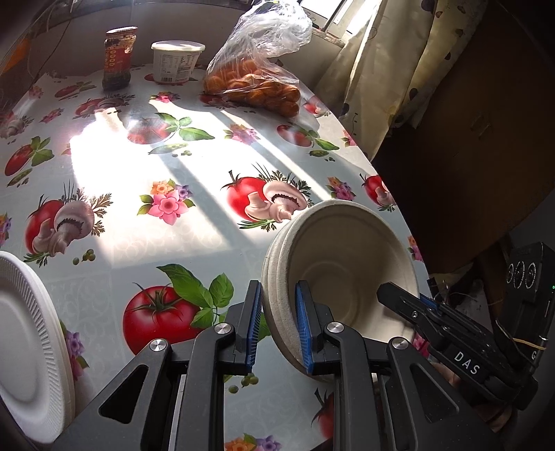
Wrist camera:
the spot at (327, 68) distance to camera - 60.6 centimetres
nearest pick (the spot at (158, 151), the spot at (131, 355)) - the spot at (131, 355)
measured depth of the spot at (448, 228) - 72.0 centimetres
